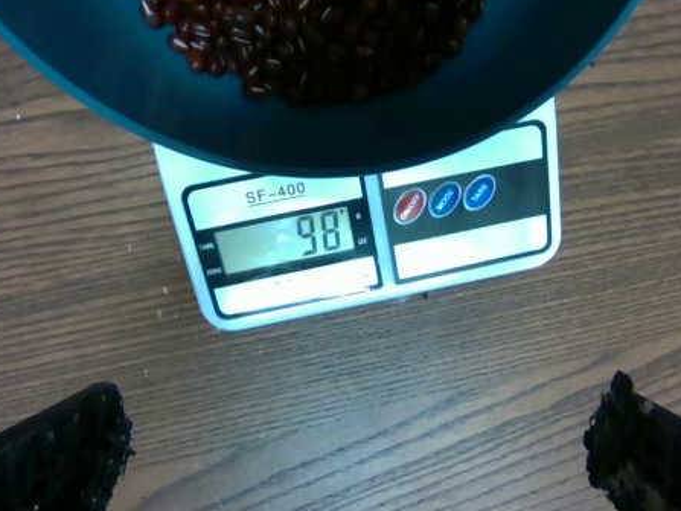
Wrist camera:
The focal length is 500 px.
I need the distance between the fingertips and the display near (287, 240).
about 109 millimeters
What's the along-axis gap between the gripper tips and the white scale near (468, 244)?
about 112 millimeters
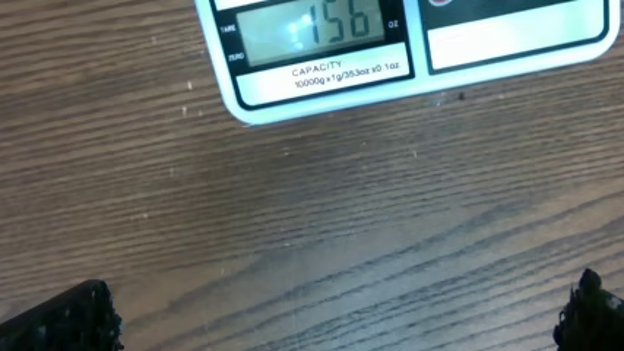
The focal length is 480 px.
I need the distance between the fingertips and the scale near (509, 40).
about 123 millimeters
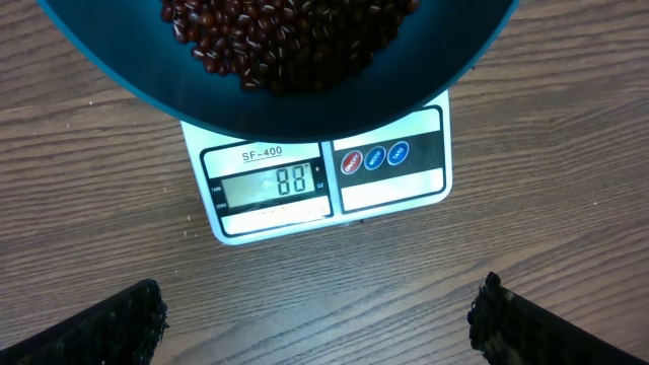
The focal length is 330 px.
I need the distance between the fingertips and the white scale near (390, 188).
about 121 millimeters
